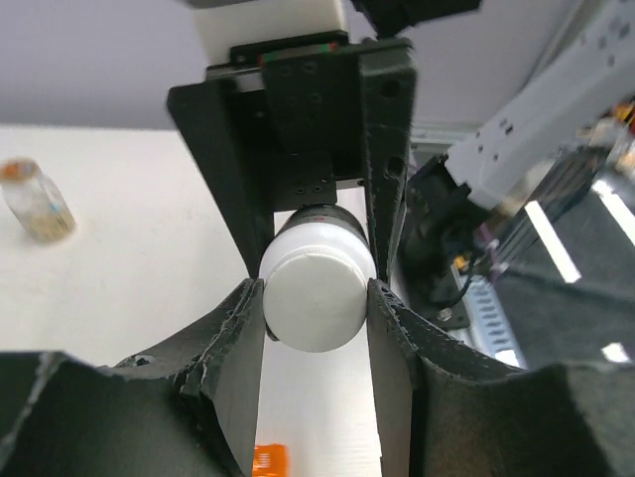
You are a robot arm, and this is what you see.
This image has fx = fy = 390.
**Question:** On which side, left or right, of the fingers is the vial at [34, 199]?
**Answer:** left

**Question:** How much further along its pointing direction must the tool tip go to reach the level of the vial at [34, 199]?
**Answer:** 217mm

